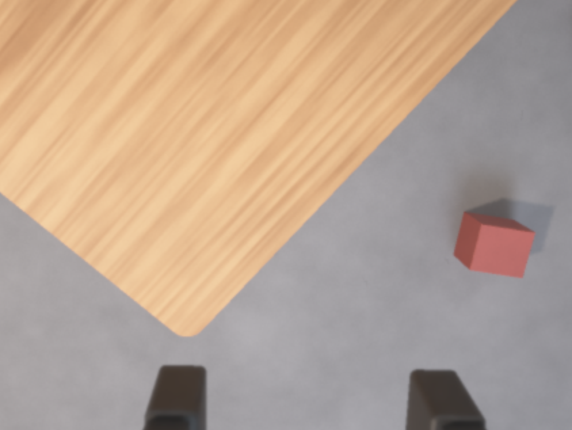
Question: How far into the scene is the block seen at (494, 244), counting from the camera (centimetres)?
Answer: 29.6cm

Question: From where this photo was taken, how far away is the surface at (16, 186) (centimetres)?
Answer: 29.0cm

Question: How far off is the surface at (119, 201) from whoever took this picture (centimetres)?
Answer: 29.7cm

